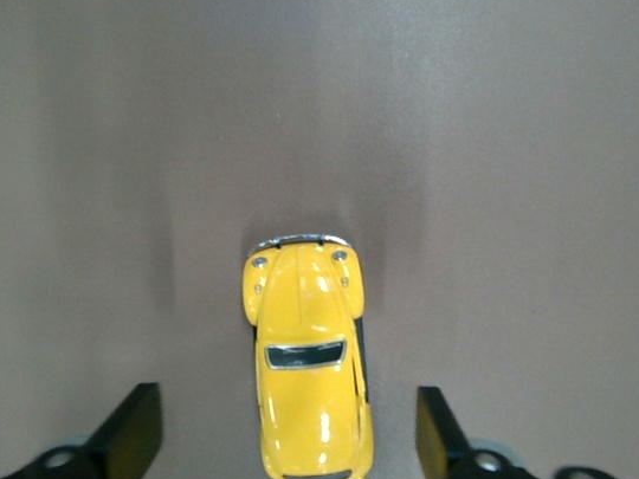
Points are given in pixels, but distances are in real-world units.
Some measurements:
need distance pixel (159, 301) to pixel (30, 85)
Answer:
It's about 10.0 centimetres.
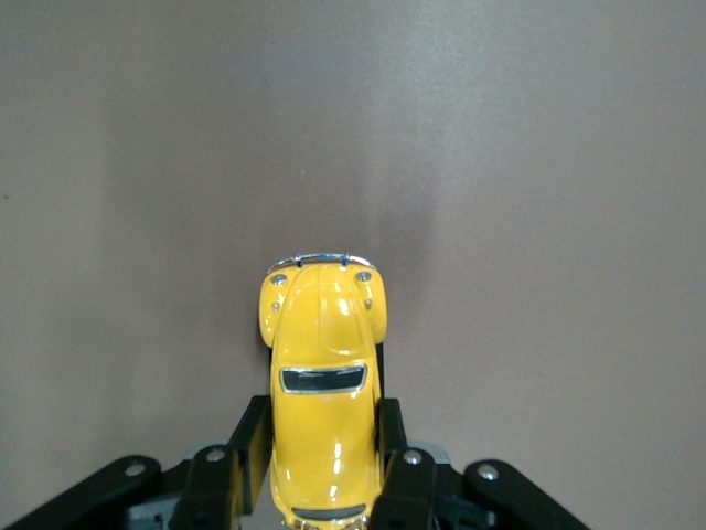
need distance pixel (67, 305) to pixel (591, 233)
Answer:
It's about 22.2 centimetres.
